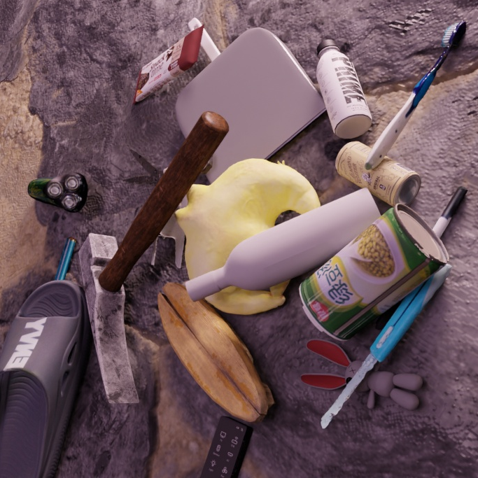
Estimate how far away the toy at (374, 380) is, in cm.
57.1
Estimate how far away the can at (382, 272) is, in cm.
56.7
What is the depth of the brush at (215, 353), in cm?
66.3
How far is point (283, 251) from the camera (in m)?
0.589
